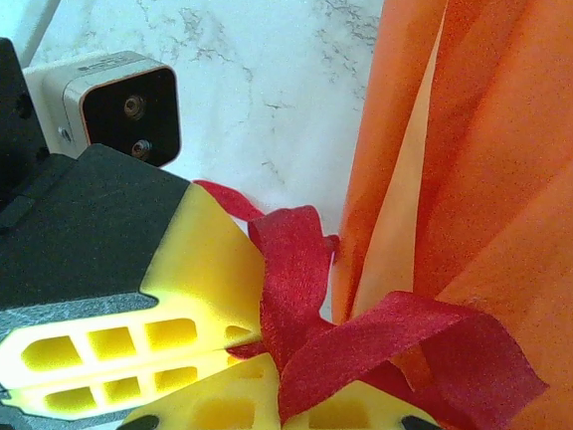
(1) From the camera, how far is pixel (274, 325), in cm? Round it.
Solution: 8 cm
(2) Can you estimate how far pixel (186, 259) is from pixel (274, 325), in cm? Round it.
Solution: 2 cm
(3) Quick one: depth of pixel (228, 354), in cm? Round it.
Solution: 9 cm
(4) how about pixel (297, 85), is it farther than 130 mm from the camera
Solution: yes
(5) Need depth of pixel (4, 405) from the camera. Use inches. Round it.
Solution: 3 in
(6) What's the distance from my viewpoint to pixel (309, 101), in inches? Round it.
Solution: 10 in
